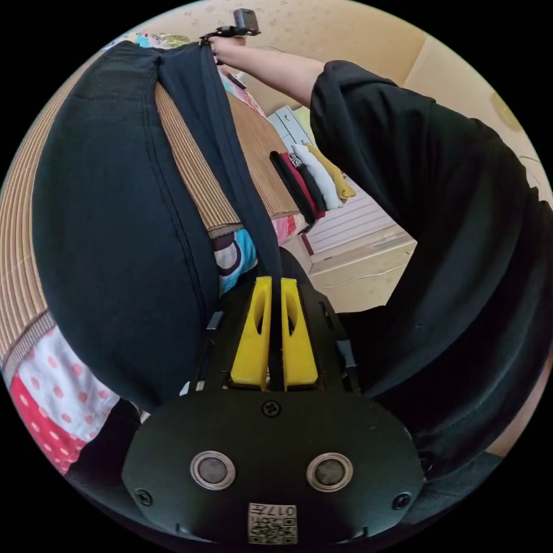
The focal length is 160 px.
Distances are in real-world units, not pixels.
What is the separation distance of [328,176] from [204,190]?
778 mm

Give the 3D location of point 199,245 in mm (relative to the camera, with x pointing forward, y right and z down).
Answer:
(167, -90, -42)

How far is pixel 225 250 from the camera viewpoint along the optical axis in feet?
0.75

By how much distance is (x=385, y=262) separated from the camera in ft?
4.93

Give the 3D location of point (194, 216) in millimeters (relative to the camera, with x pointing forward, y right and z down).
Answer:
(164, -98, -77)

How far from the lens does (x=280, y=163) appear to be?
693 mm

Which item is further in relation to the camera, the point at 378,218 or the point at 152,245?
the point at 378,218

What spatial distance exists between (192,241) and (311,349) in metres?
0.16

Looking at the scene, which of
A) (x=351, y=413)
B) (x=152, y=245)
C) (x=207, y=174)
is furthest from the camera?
(x=207, y=174)

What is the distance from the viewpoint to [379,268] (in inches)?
57.27

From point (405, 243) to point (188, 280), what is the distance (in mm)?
2251

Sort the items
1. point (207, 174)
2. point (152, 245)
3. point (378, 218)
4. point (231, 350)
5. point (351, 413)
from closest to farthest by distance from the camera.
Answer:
point (351, 413) → point (231, 350) → point (152, 245) → point (207, 174) → point (378, 218)

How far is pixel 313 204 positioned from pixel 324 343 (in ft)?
3.05

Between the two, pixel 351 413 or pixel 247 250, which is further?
pixel 247 250

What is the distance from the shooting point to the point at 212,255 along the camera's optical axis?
18.5 centimetres

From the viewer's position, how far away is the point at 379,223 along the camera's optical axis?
90.32 inches

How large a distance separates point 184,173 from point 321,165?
801mm

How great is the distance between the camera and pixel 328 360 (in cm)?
6.8

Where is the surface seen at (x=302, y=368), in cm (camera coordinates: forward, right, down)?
(6.5, 1.0, 3.8)

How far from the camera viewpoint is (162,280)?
12.7 cm

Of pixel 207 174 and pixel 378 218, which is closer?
pixel 207 174

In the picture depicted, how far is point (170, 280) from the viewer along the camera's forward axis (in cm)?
13.5

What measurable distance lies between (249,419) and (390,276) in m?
1.53
